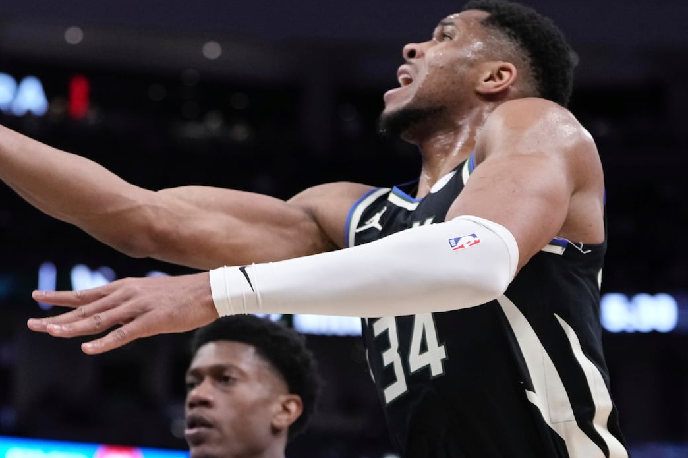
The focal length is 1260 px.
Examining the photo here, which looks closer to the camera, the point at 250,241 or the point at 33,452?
the point at 250,241

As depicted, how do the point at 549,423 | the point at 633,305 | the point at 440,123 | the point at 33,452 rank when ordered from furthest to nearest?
the point at 633,305 > the point at 33,452 > the point at 440,123 > the point at 549,423

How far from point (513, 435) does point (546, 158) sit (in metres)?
0.63

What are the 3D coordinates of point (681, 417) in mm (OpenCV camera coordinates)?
(6035, 3378, 22876)

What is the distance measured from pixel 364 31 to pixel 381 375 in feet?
56.2

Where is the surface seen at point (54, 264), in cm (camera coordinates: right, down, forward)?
(-428, 53, 1848)

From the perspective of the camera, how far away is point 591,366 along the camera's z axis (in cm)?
292

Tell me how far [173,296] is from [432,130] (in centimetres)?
119

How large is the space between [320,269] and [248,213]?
1.09 metres

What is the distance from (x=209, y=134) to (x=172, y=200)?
54.8 ft

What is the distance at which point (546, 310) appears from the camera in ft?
9.47

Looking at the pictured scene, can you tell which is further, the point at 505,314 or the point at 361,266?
the point at 505,314

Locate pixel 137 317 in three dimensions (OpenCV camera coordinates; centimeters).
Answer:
(-39, 17, 239)

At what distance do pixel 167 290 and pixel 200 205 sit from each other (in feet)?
3.39

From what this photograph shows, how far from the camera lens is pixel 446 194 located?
10.0 feet

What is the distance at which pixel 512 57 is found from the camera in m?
3.36

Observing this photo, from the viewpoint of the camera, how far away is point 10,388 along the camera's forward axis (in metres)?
22.2

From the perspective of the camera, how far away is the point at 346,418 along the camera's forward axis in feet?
67.3

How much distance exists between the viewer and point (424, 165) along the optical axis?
11.4 feet

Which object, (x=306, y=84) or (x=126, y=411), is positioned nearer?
(x=126, y=411)

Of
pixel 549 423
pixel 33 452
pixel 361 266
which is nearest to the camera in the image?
pixel 361 266

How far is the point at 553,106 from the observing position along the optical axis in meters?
2.97

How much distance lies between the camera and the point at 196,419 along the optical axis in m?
4.49
